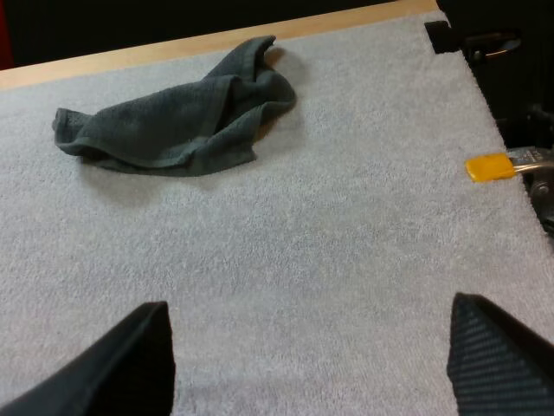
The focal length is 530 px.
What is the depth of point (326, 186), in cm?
44.8
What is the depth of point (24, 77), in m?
0.67
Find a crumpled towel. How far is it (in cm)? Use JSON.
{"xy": [174, 126], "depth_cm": 49.9}
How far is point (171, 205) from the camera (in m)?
0.46
